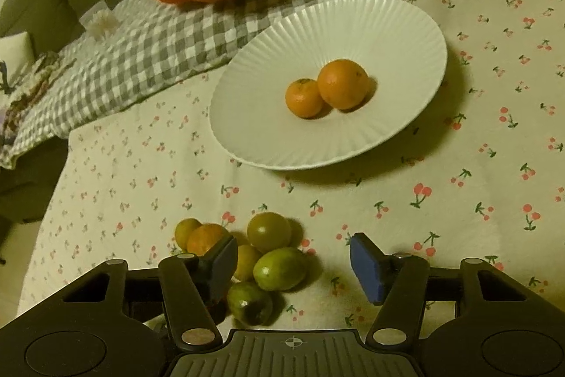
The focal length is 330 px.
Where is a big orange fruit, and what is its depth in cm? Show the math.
Position in the image: (343, 82)
Opposite edges: (321, 69), (364, 98)
Span in the image = √((364 - 321)² + (98 - 69)²) = 52 px
Actual span ≈ 4.1 cm
Distance = focal length · actual span / span in the image = 330 · 4.1 / 52 = 26.0 cm
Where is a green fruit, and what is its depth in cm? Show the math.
Position in the image: (280, 269)
Opposite edges: (253, 268), (307, 268)
Span in the image = 307 - 253 = 54 px
Actual span ≈ 3.4 cm
Distance = focal length · actual span / span in the image = 330 · 3.4 / 54 = 20.8 cm
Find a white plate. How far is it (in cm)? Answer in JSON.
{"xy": [390, 36], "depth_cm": 27.5}
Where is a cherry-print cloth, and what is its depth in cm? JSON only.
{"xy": [521, 167], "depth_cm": 18.4}
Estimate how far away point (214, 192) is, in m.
0.287
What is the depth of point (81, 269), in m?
0.310
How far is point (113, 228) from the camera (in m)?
0.324
